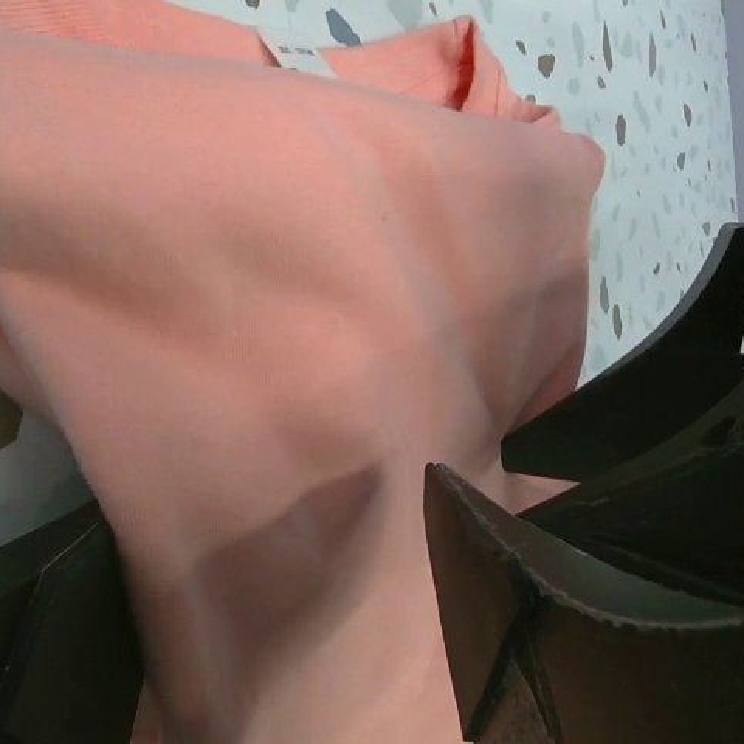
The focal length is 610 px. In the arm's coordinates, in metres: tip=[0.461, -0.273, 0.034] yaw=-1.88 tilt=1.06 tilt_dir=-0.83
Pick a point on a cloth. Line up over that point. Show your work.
Cloth: pixel (275, 287)
Spot straight below the gripper: (297, 476)
Error right in the image ≈ -0.012 m
Error up in the image ≈ 0.044 m
Image right, in the arm's axes = (cos(yaw), sin(yaw)) = (cos(-1.88), sin(-1.88)) = (-0.304, -0.953)
Image up, in the arm's axes = (-sin(yaw), cos(yaw)) = (0.953, -0.304)
Move = error right * image right + error up * image up = -0.012 * (-0.304, -0.953) + 0.044 * (0.953, -0.304) = (0.046, -0.002) m
New position = tip + move = (0.461, -0.273) + (0.046, -0.002) = (0.507, -0.275) m
Length of the move = sqrt(0.046^2 + (-0.002)^2) = 0.046 m
Lined up already (within 0.02 m)? 0.046 >= 0.02, so no
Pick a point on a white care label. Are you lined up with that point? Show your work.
White care label: pixel (292, 47)
Spot straight below the gripper: (297, 476)
Error right in the image ≈ 0.012 m
Error up in the image ≈ 0.120 m
Image right, in the arm's axes = (cos(yaw), sin(yaw)) = (cos(-1.88), sin(-1.88)) = (-0.304, -0.953)
Image up, in the arm's axes = (-sin(yaw), cos(yaw)) = (0.953, -0.304)
Move = error right * image right + error up * image up = 0.012 * (-0.304, -0.953) + 0.120 * (0.953, -0.304) = (0.111, -0.048) m
New position = tip + move = (0.461, -0.273) + (0.111, -0.048) = (0.572, -0.321) m
Length of the move = sqrt(0.111^2 + (-0.048)^2) = 0.121 m
Lined up (within 0.02 m)? 0.121 >= 0.02, so no
